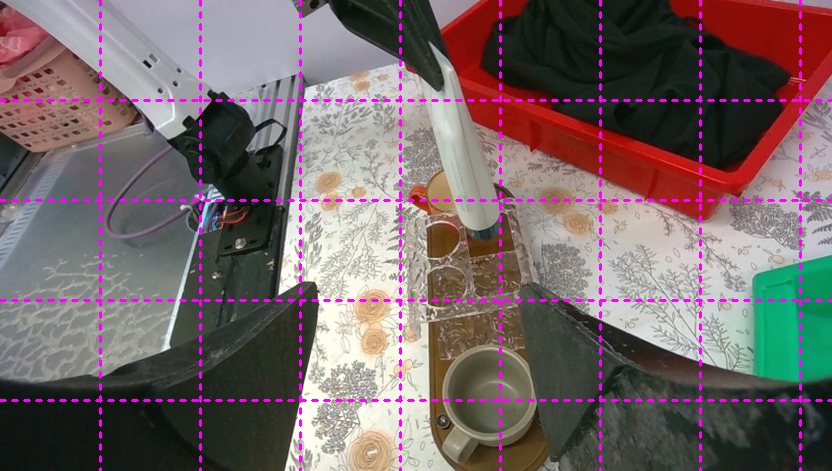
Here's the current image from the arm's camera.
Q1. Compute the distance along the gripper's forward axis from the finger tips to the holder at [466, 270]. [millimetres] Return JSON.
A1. {"result_mm": 112}

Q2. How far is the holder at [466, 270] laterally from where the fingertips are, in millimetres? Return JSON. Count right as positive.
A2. {"right_mm": 37}

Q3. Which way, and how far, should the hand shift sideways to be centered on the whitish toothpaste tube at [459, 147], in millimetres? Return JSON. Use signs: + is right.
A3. {"right_mm": 24}

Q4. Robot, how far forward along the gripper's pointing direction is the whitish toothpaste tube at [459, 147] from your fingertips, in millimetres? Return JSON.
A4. {"result_mm": 120}

